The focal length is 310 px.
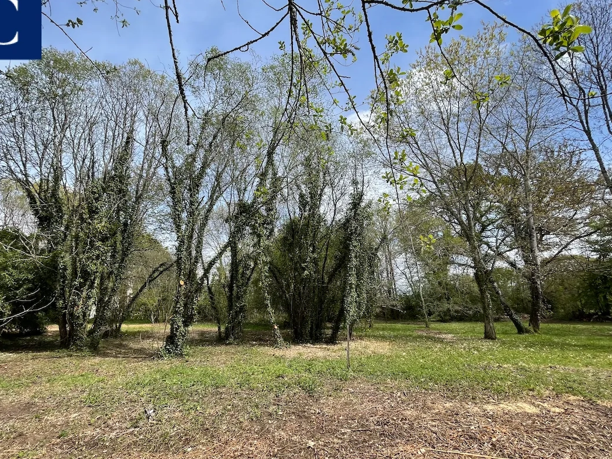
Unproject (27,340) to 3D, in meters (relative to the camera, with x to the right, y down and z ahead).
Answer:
(-10.25, 4.08, 11.01)

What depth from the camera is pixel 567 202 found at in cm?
1003

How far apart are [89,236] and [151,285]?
336cm

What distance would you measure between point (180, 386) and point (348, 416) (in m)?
3.03

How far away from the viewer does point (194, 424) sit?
3.65 m

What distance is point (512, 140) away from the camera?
41.6 feet

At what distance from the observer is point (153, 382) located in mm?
5500

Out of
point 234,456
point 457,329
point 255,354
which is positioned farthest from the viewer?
point 457,329

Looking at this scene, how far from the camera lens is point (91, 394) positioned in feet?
15.8

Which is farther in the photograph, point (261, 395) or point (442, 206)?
point (442, 206)

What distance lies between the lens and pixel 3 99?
8127mm

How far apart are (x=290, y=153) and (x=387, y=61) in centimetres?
1012

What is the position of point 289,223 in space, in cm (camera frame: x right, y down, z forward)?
(-71, -26, 1253)

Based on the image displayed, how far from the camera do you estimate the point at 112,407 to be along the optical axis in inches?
165

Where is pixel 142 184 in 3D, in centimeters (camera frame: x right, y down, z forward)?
(-587, -161, 1091)

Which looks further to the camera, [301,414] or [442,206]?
[442,206]

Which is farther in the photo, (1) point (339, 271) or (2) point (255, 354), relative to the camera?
(1) point (339, 271)

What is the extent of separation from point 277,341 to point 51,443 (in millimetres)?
8116

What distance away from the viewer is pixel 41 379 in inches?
230

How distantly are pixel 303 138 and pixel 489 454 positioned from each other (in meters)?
3.31

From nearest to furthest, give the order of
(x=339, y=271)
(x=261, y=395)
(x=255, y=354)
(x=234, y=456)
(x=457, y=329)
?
(x=234, y=456), (x=261, y=395), (x=255, y=354), (x=339, y=271), (x=457, y=329)

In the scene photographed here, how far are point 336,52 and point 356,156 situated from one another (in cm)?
1051

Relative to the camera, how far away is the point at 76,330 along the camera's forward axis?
31.1ft
